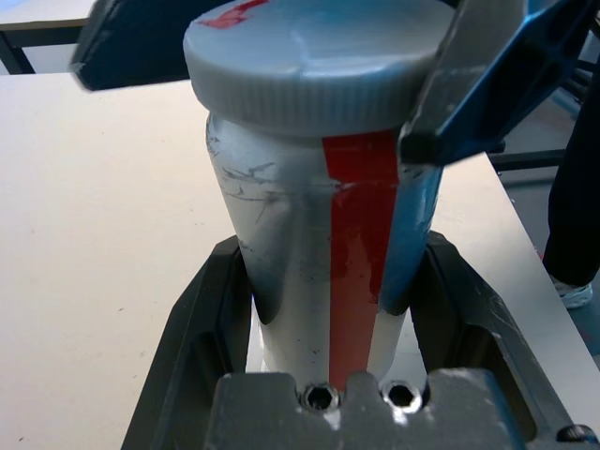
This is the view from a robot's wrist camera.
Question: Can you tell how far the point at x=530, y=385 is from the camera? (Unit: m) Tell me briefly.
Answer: The range from the camera to the point at x=530, y=385 is 0.070 metres.

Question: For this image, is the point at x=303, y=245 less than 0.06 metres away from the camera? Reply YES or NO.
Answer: NO

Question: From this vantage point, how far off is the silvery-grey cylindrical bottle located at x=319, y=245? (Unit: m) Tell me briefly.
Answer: The silvery-grey cylindrical bottle located at x=319, y=245 sits 0.081 metres from the camera.

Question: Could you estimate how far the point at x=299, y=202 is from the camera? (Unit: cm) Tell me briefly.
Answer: The point at x=299, y=202 lies at roughly 7.4 centimetres from the camera.

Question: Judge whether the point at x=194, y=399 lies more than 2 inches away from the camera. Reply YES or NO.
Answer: YES

